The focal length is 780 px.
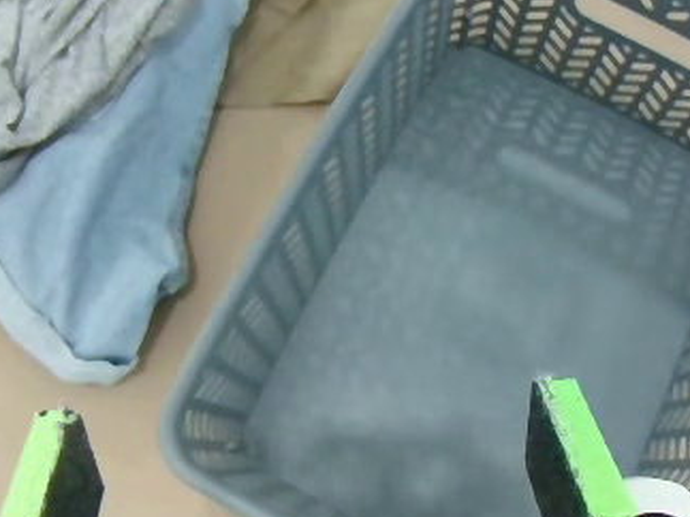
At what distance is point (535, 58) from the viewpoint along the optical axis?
0.424 metres

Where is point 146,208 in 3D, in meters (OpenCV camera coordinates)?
(-0.107, -0.026, 0.408)

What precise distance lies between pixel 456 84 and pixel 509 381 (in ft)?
0.581

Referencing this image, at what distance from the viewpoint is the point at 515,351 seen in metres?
0.402

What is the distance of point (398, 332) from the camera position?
415 millimetres

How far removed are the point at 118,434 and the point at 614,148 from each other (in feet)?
1.083

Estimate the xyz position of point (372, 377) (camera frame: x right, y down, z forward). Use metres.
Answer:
(0.014, 0.064, 0.415)

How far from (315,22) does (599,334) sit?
0.240 m

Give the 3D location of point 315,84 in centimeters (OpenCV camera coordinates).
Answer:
(-1.9, -9.9, 43.8)

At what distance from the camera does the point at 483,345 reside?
407mm

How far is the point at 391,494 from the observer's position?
386 mm

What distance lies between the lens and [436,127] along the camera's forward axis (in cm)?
44.1

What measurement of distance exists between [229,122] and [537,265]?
7.78 inches

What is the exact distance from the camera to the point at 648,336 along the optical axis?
1.274 ft

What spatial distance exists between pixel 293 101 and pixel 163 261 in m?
0.120

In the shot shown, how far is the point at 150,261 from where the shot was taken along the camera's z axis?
1.302 ft

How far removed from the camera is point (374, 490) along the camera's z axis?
0.387 metres

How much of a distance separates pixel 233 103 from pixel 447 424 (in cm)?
21.5
